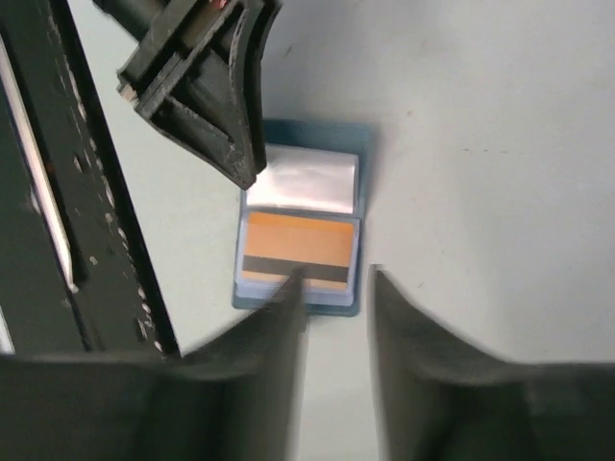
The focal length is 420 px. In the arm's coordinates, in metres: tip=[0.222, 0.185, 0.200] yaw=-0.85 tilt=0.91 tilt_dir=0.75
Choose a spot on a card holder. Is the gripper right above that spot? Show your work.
Card holder: pixel (303, 206)
Where the gripper would land: (346, 254)
Error right in the picture ≈ -0.037 m
Error up in the picture ≈ 0.039 m
Picture right, in the arm's axes = (cos(yaw), sin(yaw)) = (cos(-0.85), sin(-0.85)) = (0.660, -0.751)
Picture up, in the arm's axes = (-sin(yaw), cos(yaw)) = (0.751, 0.660)
Move = error right × picture right + error up × picture up = -0.037 × (0.660, -0.751) + 0.039 × (0.751, 0.660) = (0.005, 0.054) m
New position = tip + move = (0.222, 0.185) + (0.005, 0.054) = (0.227, 0.239) m
Distance to move = √(0.005² + 0.054²) = 0.054 m
Lined up (within 0.02 m)? 0.054 ≥ 0.02, so no
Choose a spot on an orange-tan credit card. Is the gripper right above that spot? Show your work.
Orange-tan credit card: pixel (291, 242)
Where the gripper would land: (346, 254)
Error right in the picture ≈ -0.045 m
Error up in the picture ≈ 0.010 m
Picture right, in the arm's axes = (cos(yaw), sin(yaw)) = (cos(-0.85), sin(-0.85)) = (0.660, -0.751)
Picture up, in the arm's axes = (-sin(yaw), cos(yaw)) = (0.751, 0.660)
Move = error right × picture right + error up × picture up = -0.045 × (0.660, -0.751) + 0.010 × (0.751, 0.660) = (-0.022, 0.040) m
New position = tip + move = (0.222, 0.185) + (-0.022, 0.040) = (0.200, 0.225) m
Distance to move = √((-0.022)² + 0.040²) = 0.046 m
Lined up (within 0.02 m)? 0.046 ≥ 0.02, so no
